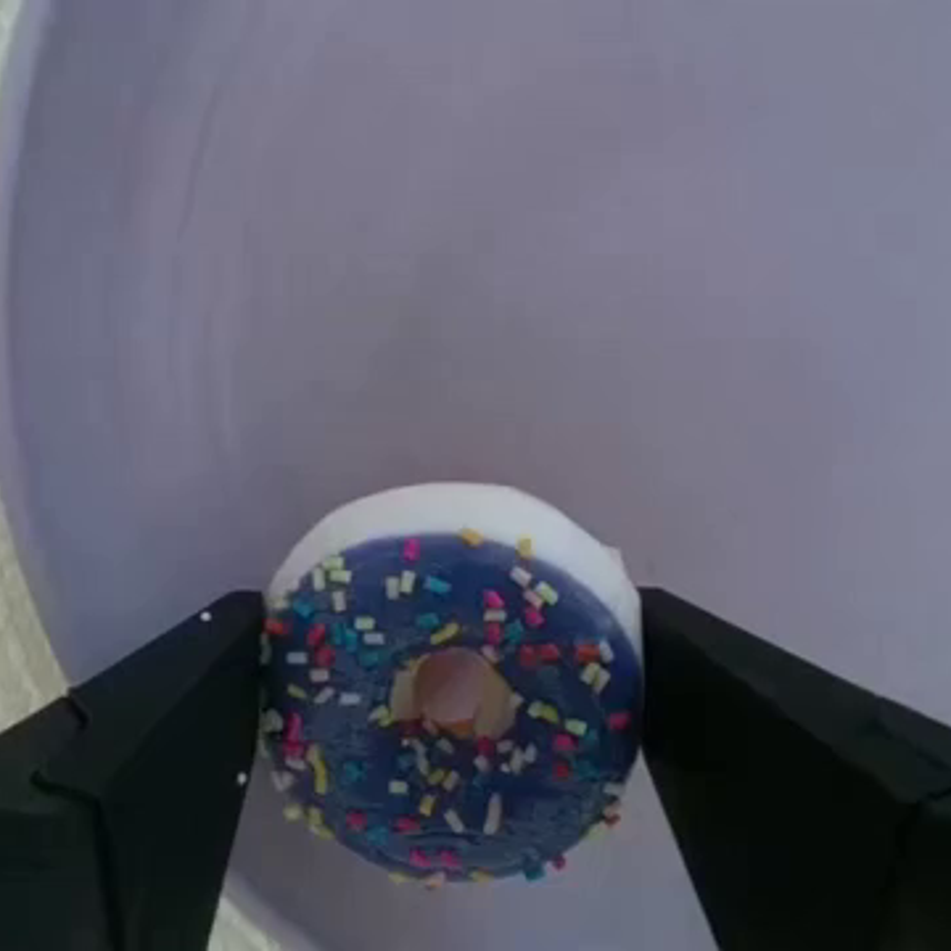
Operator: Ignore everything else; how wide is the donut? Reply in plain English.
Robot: Around 1.6 in across.
